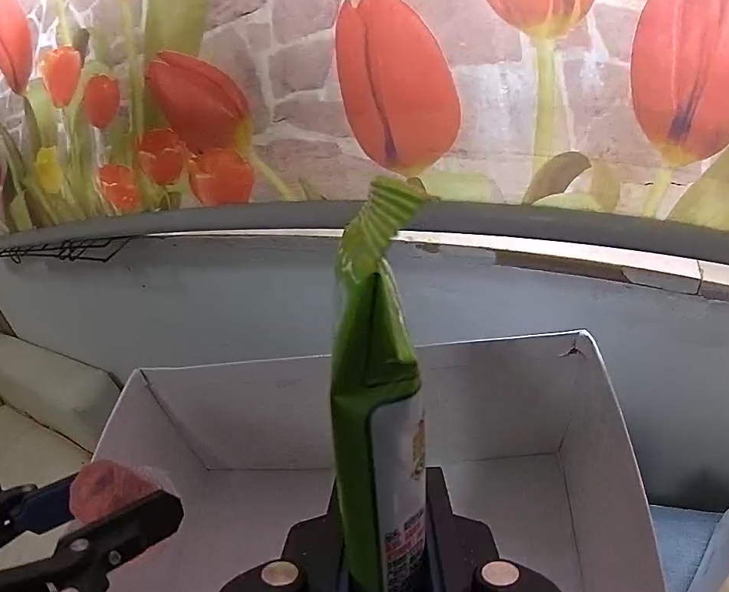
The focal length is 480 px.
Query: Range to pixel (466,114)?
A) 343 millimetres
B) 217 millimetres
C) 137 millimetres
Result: B) 217 millimetres
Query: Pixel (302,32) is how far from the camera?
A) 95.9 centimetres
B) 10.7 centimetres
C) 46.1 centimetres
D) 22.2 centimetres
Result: D) 22.2 centimetres
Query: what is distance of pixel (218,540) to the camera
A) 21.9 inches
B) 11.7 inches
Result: B) 11.7 inches
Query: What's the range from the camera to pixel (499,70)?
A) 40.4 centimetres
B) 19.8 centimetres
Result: B) 19.8 centimetres
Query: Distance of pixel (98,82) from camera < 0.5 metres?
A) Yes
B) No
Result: A) Yes
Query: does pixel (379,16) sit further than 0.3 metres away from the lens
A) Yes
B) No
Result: B) No
